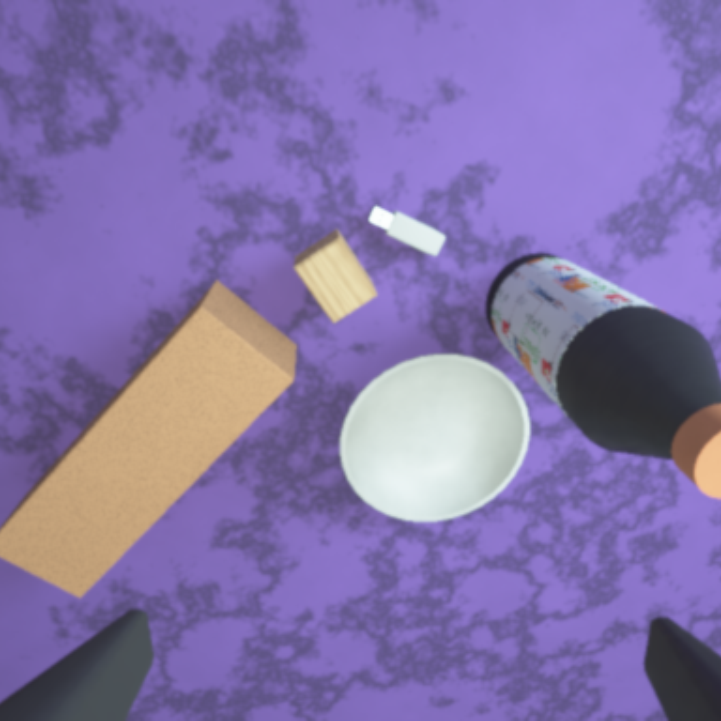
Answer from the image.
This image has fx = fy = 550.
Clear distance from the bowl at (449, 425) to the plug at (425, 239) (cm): 5.8 centimeters
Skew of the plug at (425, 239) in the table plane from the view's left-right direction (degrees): 25 deg
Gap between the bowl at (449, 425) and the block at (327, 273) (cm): 4.3 centimeters
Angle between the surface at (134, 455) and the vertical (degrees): 90 deg
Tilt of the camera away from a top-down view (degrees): 23 deg
